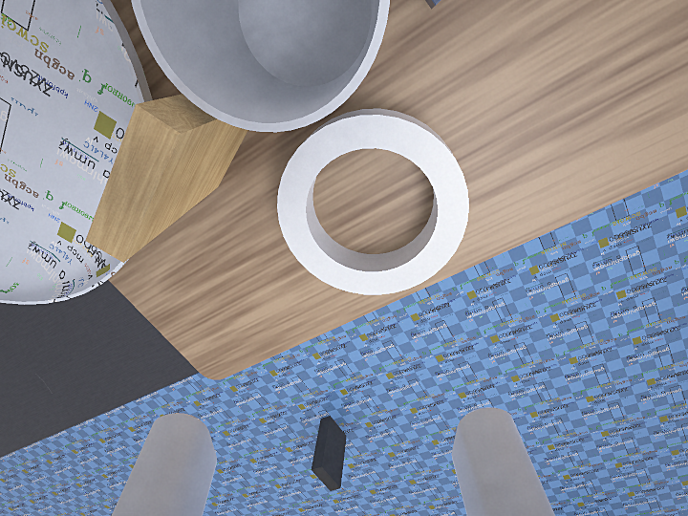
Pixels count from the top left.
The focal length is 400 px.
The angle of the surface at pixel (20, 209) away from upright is 90°.
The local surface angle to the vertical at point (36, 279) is 48°.
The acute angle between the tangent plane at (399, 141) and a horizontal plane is 0°.
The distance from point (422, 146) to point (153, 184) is 13.1 cm.
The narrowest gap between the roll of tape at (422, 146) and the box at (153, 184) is 3.1 cm.
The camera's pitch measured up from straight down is 28°.
